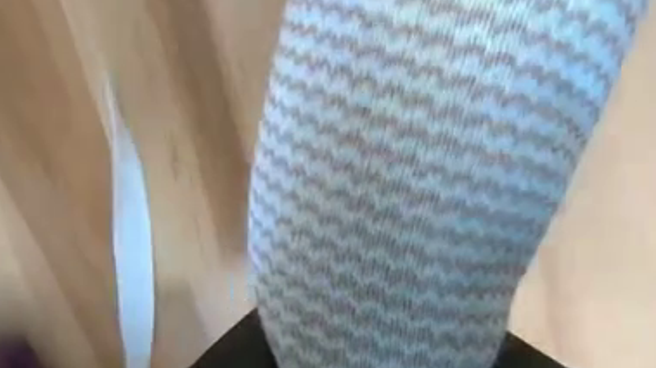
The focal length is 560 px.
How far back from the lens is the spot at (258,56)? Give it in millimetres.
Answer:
186 millimeters
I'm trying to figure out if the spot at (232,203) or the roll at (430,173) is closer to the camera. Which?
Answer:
The roll at (430,173)
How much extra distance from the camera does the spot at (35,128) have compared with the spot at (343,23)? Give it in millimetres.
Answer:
115 millimeters
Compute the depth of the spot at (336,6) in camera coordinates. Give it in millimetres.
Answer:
70 millimeters
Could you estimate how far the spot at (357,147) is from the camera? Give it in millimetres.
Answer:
68 millimeters
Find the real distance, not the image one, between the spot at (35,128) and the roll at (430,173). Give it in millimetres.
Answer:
160 millimeters
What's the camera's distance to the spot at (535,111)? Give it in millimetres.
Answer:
67 millimeters
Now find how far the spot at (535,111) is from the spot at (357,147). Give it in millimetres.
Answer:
21 millimeters
